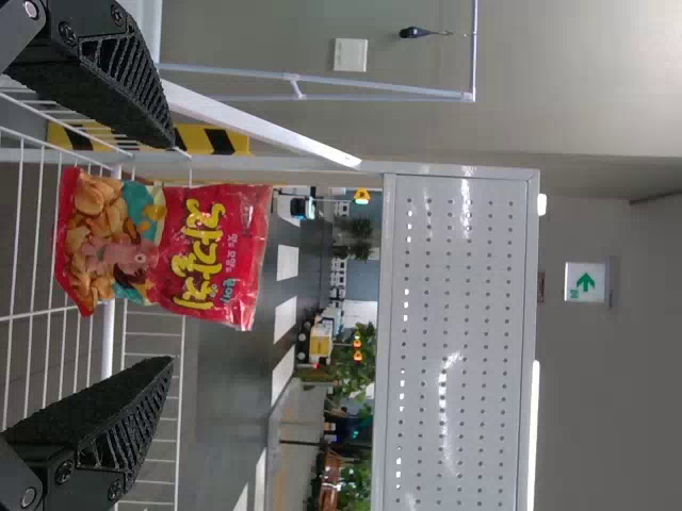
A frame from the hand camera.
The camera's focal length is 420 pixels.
<question>Am I right that the spot at (82, 202) is closer to the camera than the spot at (525, 66), or not? Write 1 for yes and 0 for no.</question>
<answer>1</answer>
<question>From this vantage point, how far off is the spot at (615, 142) in m?</question>
<answer>I'd estimate 1.47 m.</answer>
<question>Judging from the image, how far is the spot at (566, 151) from the spot at (615, 142) in m?</question>
<answer>My estimate is 0.17 m.</answer>
<question>Estimate the distance between the camera and the spot at (509, 38). Measure in m.</question>
<answer>1.51 m from the camera.</answer>
